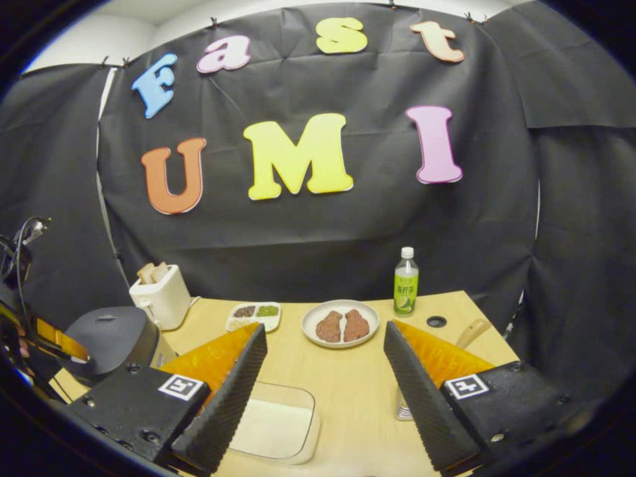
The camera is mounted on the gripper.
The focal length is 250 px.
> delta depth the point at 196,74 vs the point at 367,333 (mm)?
128
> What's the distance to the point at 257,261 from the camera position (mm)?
828
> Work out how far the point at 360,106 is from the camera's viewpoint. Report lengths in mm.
697
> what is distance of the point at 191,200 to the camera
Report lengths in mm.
789
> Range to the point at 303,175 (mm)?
768
